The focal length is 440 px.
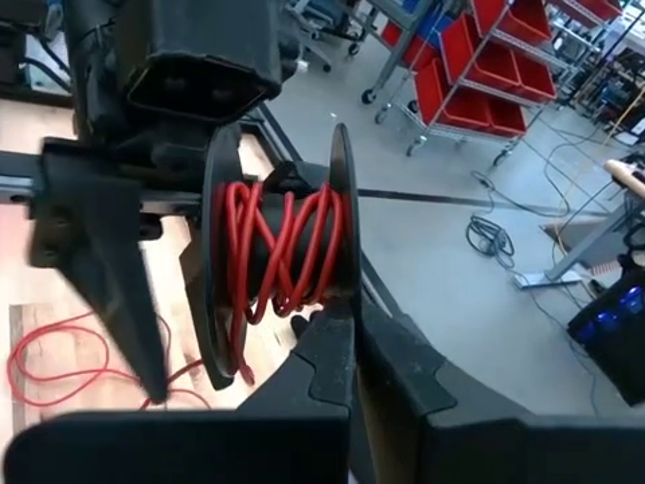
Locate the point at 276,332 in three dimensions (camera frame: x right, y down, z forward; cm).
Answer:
(-4.9, 9.6, 46.2)

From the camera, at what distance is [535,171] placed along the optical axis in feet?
13.014

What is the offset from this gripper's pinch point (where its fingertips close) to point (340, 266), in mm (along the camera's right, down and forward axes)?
(-4, -12, 8)

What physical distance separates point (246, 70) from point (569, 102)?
225.34 inches

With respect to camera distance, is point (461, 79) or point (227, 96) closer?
point (227, 96)

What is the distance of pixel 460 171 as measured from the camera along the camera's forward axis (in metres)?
3.302

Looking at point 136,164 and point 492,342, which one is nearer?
point 136,164

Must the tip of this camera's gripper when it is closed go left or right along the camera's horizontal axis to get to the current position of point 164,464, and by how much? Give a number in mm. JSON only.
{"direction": "left", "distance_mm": 21}

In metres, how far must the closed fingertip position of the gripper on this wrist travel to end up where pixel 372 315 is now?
0.015

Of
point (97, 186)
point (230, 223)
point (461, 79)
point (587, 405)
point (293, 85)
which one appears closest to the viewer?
point (230, 223)

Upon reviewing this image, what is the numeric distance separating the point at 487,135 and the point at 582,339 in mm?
1740

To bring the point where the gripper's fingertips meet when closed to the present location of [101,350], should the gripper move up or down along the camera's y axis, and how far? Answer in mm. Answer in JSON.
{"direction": "down", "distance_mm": 73}

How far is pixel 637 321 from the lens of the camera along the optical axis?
6.599 ft

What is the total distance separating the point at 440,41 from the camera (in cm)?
302.2

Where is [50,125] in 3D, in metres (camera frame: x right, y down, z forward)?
(-0.345, -0.147, 0.542)

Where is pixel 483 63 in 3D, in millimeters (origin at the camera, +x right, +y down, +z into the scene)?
(1077, -1196, 2939)

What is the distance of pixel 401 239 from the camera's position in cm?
223.5

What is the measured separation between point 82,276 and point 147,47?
8.9 centimetres

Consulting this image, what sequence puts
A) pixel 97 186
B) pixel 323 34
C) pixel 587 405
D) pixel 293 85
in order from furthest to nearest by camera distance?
pixel 323 34, pixel 293 85, pixel 587 405, pixel 97 186

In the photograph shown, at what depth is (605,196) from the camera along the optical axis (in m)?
4.013

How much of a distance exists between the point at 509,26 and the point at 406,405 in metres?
3.175

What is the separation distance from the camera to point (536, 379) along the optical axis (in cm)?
187.2

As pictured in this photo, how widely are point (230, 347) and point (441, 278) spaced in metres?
2.109

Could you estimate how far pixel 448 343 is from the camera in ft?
5.901

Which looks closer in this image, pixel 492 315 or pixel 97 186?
pixel 97 186

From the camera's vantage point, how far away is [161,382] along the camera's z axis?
0.147m

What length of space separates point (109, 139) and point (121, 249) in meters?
0.044
